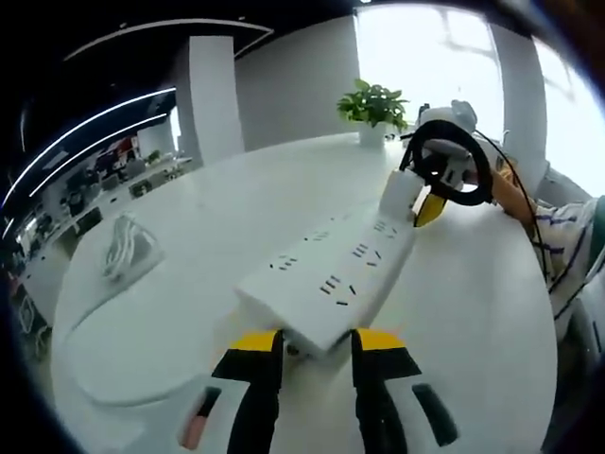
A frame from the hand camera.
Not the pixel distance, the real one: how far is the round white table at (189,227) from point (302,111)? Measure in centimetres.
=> 272.6
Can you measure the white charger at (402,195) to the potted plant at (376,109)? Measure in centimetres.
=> 82.5
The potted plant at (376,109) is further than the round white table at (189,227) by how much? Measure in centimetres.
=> 48.2
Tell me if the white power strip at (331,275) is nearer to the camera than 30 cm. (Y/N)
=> Y
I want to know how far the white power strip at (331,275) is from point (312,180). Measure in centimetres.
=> 31.7
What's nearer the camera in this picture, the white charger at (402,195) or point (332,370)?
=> point (332,370)
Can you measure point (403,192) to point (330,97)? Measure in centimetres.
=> 255.7
